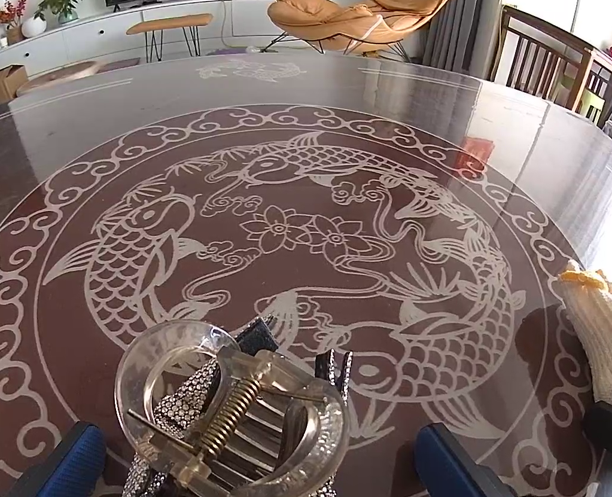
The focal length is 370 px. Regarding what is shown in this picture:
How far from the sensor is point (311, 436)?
0.066m

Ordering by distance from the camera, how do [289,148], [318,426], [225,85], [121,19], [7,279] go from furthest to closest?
[121,19], [225,85], [289,148], [7,279], [318,426]

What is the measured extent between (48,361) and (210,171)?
0.459 feet

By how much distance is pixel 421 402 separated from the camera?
0.398 feet

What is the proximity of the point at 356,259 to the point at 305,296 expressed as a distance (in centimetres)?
3.4

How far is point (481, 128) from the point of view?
1.065 feet

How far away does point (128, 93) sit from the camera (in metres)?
0.318

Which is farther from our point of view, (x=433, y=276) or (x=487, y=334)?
(x=433, y=276)

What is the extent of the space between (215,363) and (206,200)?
0.420 ft

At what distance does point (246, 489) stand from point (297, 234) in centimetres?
12.9

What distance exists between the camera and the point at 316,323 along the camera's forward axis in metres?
0.141

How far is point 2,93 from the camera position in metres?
1.724

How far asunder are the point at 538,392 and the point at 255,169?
190 mm

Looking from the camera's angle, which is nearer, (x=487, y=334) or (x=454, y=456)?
(x=454, y=456)

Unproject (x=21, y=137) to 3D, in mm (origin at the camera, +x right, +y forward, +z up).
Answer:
(-259, 262, 122)

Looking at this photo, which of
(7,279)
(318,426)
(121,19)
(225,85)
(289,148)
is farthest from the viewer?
(121,19)

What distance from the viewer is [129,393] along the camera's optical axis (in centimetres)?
7.1

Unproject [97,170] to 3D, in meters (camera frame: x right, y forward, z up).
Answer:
(-0.133, 0.212, 0.058)

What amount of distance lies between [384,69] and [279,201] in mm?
329

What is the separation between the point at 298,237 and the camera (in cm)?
17.6

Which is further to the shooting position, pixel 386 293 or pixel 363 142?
pixel 363 142

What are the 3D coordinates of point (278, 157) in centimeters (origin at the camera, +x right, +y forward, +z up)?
(-1.6, 22.9, 5.8)

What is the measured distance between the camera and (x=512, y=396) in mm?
126
